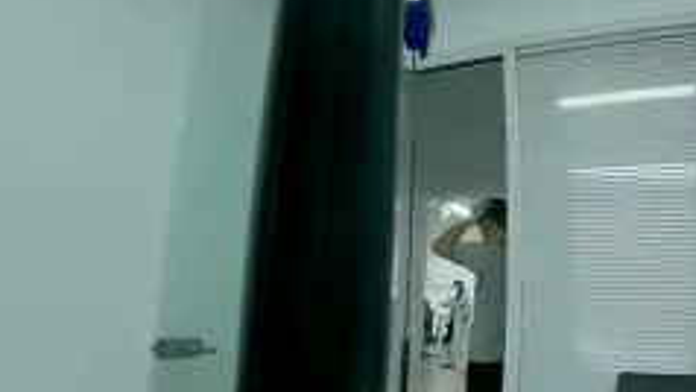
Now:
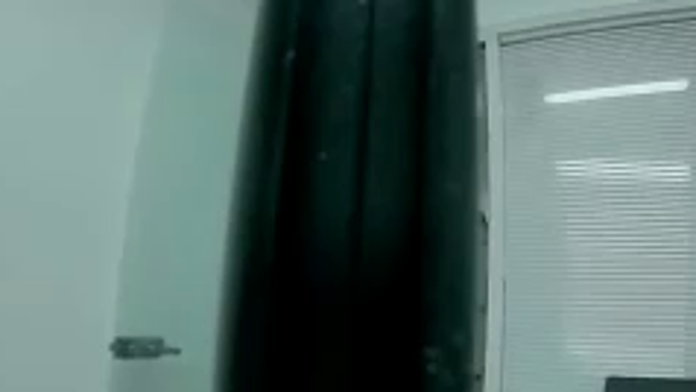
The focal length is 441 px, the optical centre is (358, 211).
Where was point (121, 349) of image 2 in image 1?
[162, 350]
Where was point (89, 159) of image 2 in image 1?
[128, 169]
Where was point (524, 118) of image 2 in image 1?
[540, 125]
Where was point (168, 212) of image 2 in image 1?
[202, 218]
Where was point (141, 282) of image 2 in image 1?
[179, 285]
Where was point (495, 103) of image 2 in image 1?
[513, 112]
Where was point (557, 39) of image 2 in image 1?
[570, 52]
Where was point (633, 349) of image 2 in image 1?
[643, 346]
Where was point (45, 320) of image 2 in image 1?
[90, 323]
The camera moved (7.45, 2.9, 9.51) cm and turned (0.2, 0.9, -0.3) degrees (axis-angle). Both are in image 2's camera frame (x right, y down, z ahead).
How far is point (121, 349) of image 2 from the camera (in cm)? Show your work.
Same point in image 1: (162, 350)
Lens distortion: too large to triangulate
Estimated depth: about 133.0 cm
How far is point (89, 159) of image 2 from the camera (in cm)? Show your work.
Same point in image 1: (128, 169)
Lens distortion: too large to triangulate
Estimated depth: about 137.9 cm
